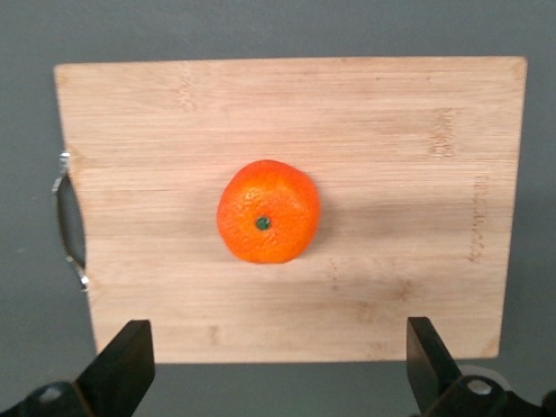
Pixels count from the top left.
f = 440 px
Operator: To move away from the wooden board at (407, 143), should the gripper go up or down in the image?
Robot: down
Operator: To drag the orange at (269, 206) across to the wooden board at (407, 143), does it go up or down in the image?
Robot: up
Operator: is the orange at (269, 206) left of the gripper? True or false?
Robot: True
